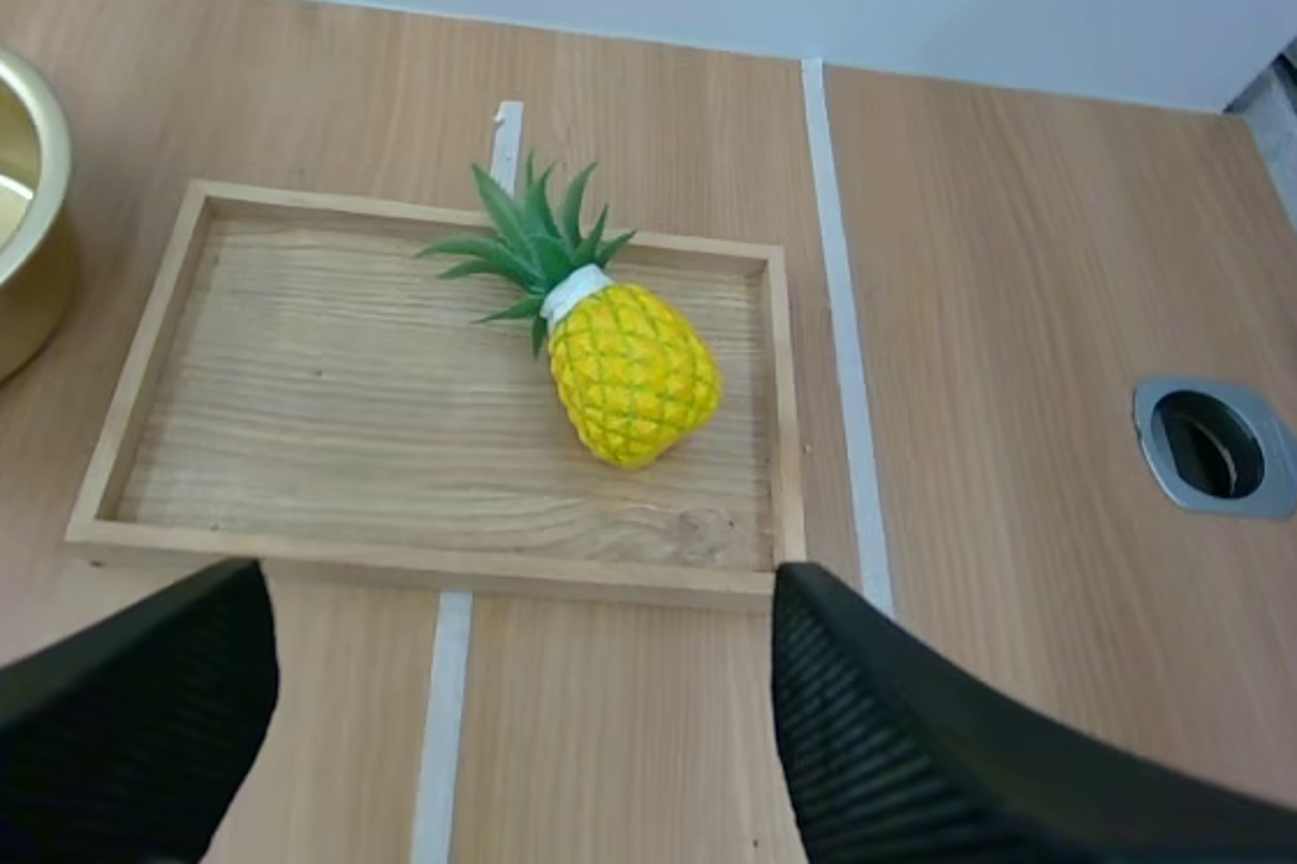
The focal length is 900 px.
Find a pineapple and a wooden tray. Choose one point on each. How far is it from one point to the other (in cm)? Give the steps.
Pineapple: at (635, 376), depth ≈ 31.7 cm
Wooden tray: at (318, 415), depth ≈ 35.2 cm
Difference across the image ≈ 12.5 cm
Depth difference = 35.2 - 31.7 = 3.5 cm
Total distance = √(difference across the image² + depth difference²) = √(12.5² + 3.5²) = 13.0 cm
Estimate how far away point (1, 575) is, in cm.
31.5
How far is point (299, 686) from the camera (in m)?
0.310
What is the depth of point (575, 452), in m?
0.360
